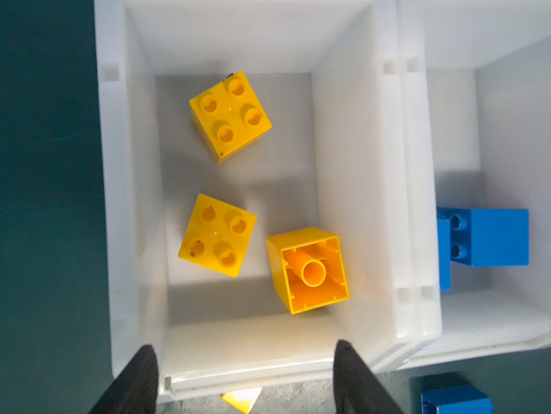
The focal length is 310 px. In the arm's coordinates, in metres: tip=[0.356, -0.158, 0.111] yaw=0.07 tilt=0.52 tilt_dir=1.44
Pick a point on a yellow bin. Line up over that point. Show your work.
Yellow bin: pixel (104, 162)
Going straight down, the gripper lands at: (223, 265)
Gap right in the image ≈ -0.048 m
Gap up in the image ≈ 0.056 m
Image right, in the arm's axes = (cos(yaw), sin(yaw)) = (cos(0.07), sin(0.07)) = (0.998, 0.070)
Image up, in the arm's axes = (-sin(yaw), cos(yaw)) = (-0.070, 0.998)
Move = gap right * image right + gap up * image up = -0.048 * (0.998, 0.070) + 0.056 * (-0.070, 0.998) = (-0.052, 0.053) m
Goal = tip + move = (0.356, -0.158) + (-0.052, 0.053) = (0.304, -0.105) m
Distance to move = sqrt((-0.052)^2 + 0.053^2) = 0.074 m
Lined up to begin with (within 0.02 m)? 0.074 >= 0.02, so no
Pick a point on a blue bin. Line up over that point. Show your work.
Blue bin: pixel (413, 162)
Going straight down, the gripper lands at: (223, 265)
Gap right in the image ≈ 0.075 m
Gap up in the image ≈ 0.056 m
Image right, in the arm's axes = (cos(yaw), sin(yaw)) = (cos(0.07), sin(0.07)) = (0.998, 0.070)
Image up, in the arm's axes = (-sin(yaw), cos(yaw)) = (-0.070, 0.998)
Move = gap right * image right + gap up * image up = 0.075 * (0.998, 0.070) + 0.056 * (-0.070, 0.998) = (0.071, 0.061) m
Goal = tip + move = (0.356, -0.158) + (0.071, 0.061) = (0.427, -0.097) m
Distance to move = sqrt(0.071^2 + 0.061^2) = 0.094 m
Lined up to begin with (within 0.02 m)? 0.094 >= 0.02, so no
